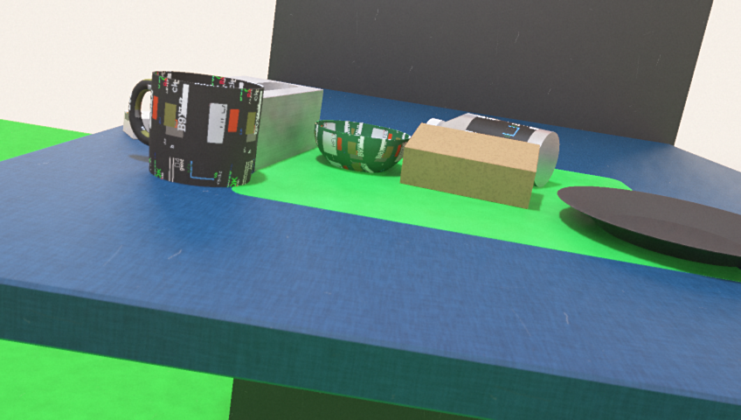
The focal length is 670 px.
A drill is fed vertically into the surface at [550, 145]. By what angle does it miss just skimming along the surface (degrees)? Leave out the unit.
0
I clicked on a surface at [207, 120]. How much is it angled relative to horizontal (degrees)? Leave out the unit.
89
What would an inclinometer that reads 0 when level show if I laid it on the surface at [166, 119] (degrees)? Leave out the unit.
89
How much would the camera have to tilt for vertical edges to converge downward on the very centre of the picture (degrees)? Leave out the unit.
76
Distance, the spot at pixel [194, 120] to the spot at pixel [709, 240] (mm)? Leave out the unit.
429
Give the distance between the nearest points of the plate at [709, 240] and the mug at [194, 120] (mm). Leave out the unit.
252
